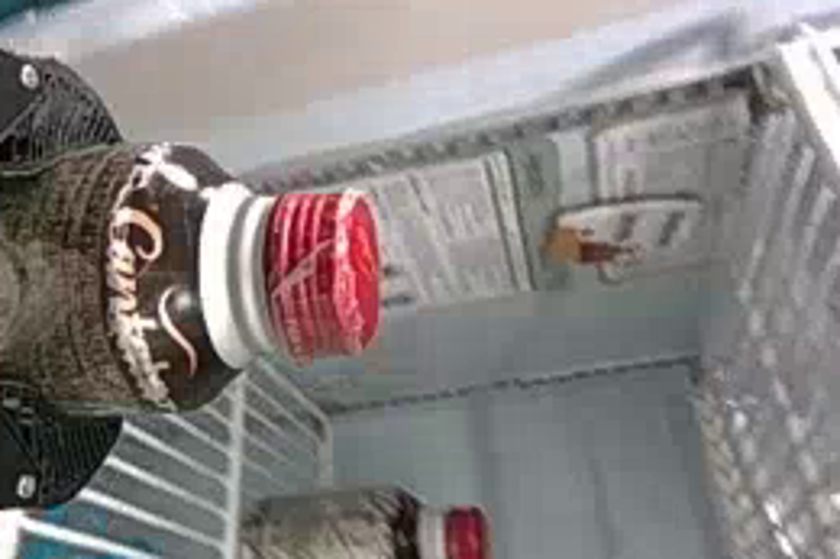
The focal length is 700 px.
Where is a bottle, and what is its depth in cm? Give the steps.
Location: (347, 554)
Edges: (240, 554), (486, 554)
Size in pixels = 486 - 240 = 246 px
Real size: about 12.7 cm
Distance = focal length * real size / size in pixels = 700 * 12.7 / 246 = 36.1 cm
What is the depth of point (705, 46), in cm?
25.8
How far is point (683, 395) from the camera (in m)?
0.499
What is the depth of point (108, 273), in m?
0.123
